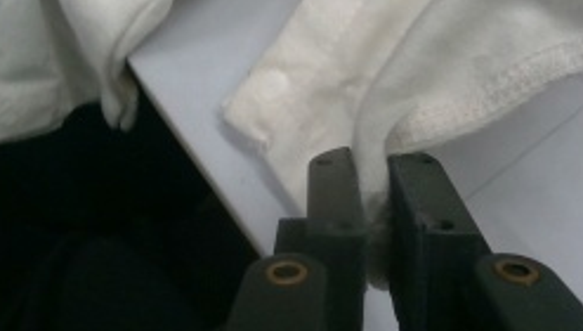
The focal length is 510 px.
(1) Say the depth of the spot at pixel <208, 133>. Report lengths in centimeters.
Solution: It's about 15.0 centimeters away.
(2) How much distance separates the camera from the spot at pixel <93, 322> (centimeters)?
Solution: Approximately 23.9 centimeters.
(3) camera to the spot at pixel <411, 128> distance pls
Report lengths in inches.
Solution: Estimated at 4.2 inches.
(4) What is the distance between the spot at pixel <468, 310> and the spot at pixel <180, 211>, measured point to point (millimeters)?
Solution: They're about 252 millimeters apart.
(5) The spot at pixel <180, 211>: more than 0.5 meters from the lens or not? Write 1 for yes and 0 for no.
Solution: 0
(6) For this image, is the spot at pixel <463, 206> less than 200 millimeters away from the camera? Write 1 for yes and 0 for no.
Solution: 1
